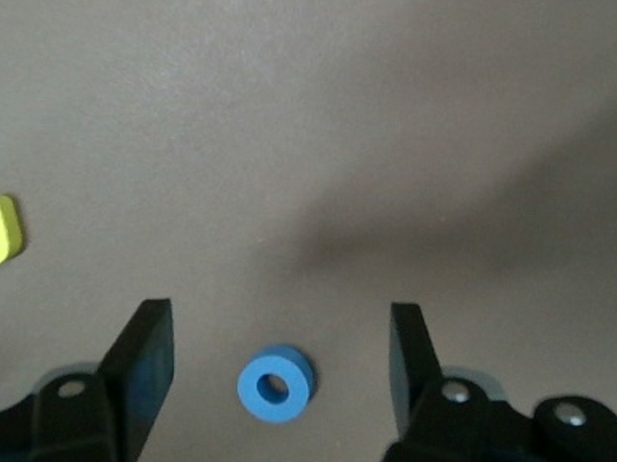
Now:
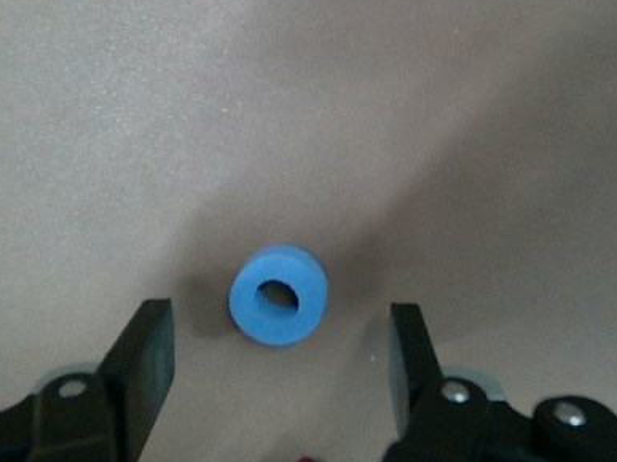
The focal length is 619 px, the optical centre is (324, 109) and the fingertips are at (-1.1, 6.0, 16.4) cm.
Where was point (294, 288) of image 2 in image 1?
[286, 382]
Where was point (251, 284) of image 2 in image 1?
[255, 374]
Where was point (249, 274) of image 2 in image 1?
[254, 367]
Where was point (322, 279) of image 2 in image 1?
[308, 378]
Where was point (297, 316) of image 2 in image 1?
[287, 403]
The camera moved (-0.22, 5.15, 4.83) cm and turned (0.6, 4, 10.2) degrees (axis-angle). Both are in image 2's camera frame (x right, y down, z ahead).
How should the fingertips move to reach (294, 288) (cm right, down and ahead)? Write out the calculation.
In image 1: (286, 382)
Lens distortion: small
Corrected for the turn = (286, 382) rotated by (-0.6, -4, -10.2) degrees = (292, 397)
Parallax in y = 397 - 288 = 109 px
Pixels from centre = 397 - 109 = 288 px
Depth = (focal length * move down - pixels from centre * move ahead) / parallax = (619 * 5.15 - 288 * 4.83) / 109 = (3187.85 - 1391.04) / 109 = 1796.81 / 109 = 16.5 cm
Right of the camera = (x - centre x) * depth / focal length = (294 - 324) * 16.5 / 619 = -0.8 cm
Down from the camera = (y - centre y) * depth / focal length = (288 - 109) * 16.5 / 619 = 4.8 cm
From the fingertips = (right, down, depth) - fingertips = (-0.8, 4.8, 16.5) - (-1.1, 6.0, 16.4) = (0.3, -1.2, 0.1) cm
Between the fingers? maybe
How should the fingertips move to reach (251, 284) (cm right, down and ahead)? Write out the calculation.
In image 1: (255, 374)
Lens distortion: small
Corrected for the turn = (255, 374) rotated by (-0.6, -4, -10.2) degrees = (260, 396)
Parallax in y = 396 - 284 = 112 px
Pixels from centre = 396 - 109 = 287 px
Depth = (focal length * move down - pixels from centre * move ahead) / parallax = (619 * 5.15 - 287 * 4.83) / 112 = (3187.85 - 1386.21) / 112 = 1801.64 / 112 = 16.1 cm
Right of the camera = (x - centre x) * depth / focal length = (251 - 324) * 16.1 / 619 = -1.9 cm
Down from the camera = (y - centre y) * depth / focal length = (284 - 109) * 16.1 / 619 = 4.6 cm
From the fingertips = (right, down, depth) - fingertips = (-1.9, 4.6, 16.1) - (-1.1, 6.0, 16.4) = (-0.8, -1.4, -0.3) cm
Between the fingers? maybe
